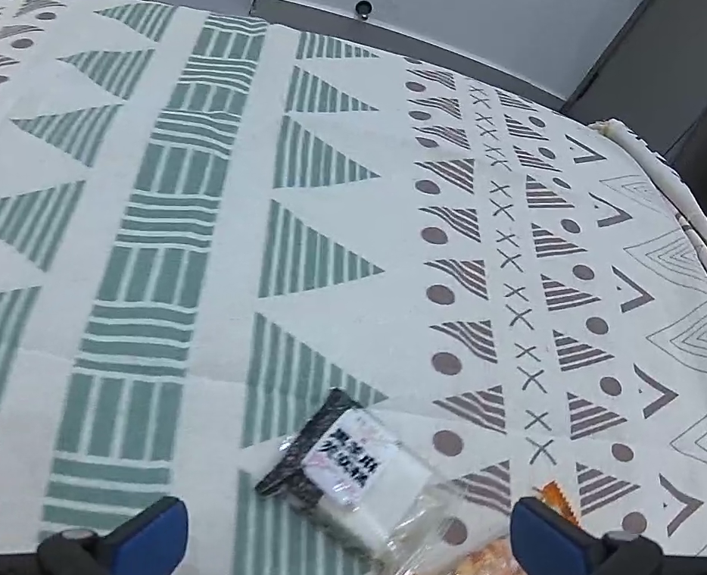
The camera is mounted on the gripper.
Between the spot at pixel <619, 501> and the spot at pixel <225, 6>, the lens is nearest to the spot at pixel <619, 501>.
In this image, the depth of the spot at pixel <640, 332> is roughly 15.0 inches.
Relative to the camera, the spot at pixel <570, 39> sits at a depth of 55.1 inches.
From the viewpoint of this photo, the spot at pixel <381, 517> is 8.4 inches away.
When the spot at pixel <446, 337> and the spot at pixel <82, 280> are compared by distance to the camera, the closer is the spot at pixel <82, 280>.
